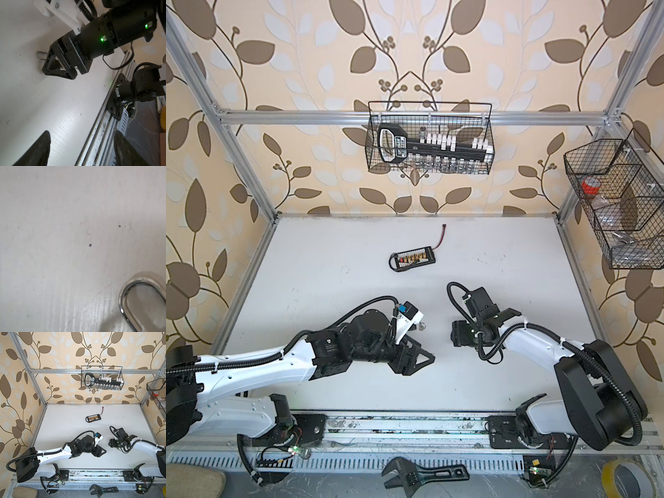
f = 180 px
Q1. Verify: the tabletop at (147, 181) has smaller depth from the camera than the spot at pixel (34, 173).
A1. yes

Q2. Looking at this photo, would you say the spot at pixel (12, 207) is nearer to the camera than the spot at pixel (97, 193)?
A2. no

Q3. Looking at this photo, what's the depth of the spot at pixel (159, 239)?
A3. I'd say 8.8cm.

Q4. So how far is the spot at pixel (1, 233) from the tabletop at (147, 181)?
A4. Around 10.0cm.

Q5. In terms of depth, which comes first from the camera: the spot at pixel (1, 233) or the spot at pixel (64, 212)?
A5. The spot at pixel (64, 212).

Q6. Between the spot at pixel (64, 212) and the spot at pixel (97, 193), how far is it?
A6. 2.2cm or so.

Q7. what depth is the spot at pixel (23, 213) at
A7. The camera is 13.0cm from the spot at pixel (23, 213).

